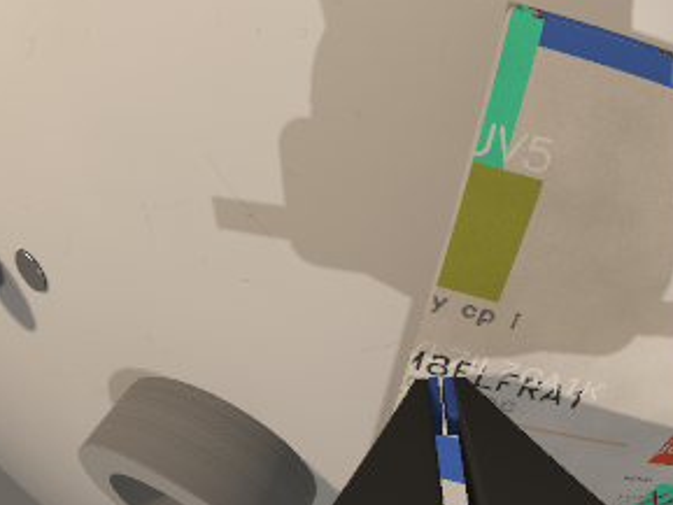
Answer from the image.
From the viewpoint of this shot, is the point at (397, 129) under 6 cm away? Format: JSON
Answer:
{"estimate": false}
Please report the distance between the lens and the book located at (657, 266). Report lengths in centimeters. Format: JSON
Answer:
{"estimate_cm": 9.0}
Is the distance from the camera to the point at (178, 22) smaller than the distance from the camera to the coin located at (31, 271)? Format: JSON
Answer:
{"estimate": true}
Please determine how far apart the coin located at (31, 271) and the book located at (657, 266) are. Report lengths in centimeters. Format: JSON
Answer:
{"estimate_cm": 26.2}
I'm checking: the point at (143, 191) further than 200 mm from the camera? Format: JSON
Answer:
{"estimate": false}
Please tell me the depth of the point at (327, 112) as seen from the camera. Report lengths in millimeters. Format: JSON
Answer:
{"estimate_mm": 121}
